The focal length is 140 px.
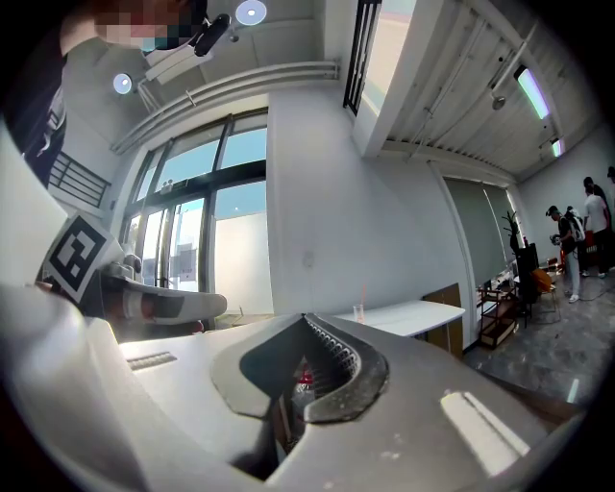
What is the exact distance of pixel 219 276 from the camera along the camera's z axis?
1625 mm

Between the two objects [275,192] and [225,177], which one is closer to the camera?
[275,192]

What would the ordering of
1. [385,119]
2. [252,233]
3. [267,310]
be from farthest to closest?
[252,233] → [267,310] → [385,119]

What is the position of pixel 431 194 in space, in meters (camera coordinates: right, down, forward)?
(1.576, -0.631, 1.449)

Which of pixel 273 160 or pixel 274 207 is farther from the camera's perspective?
pixel 273 160

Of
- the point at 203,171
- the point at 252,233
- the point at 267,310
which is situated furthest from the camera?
the point at 203,171

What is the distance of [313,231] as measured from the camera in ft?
4.535

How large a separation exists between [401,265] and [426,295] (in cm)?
42.6

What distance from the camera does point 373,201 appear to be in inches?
56.42

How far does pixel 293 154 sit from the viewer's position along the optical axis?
63.09 inches

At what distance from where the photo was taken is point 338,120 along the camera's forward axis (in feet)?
5.747

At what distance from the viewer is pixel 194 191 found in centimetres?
184.0

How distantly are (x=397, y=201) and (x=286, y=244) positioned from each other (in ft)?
4.230

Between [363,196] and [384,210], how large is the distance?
0.892ft

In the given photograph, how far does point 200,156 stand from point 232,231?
6.173 ft

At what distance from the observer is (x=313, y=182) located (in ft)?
4.922

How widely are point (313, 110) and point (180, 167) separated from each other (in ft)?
8.870

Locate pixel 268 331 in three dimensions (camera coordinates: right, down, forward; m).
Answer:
(-0.024, 0.055, 0.082)

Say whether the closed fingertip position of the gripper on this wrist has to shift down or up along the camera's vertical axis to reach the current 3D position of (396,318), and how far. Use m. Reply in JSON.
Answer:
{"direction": "down", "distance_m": 0.402}

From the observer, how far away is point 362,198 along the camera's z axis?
1443mm

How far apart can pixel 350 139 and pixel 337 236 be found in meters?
1.379

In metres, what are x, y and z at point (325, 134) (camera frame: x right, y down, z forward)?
(0.242, -1.493, 1.678)

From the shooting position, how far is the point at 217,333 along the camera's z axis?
0.071 meters

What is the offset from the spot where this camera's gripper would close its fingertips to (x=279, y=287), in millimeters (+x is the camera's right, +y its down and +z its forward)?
(-247, 339, 1157)

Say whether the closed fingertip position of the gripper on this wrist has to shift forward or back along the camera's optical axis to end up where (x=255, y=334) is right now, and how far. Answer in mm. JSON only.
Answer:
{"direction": "back", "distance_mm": 33}

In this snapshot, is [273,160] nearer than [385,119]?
No

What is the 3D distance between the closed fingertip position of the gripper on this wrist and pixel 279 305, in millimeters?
1244
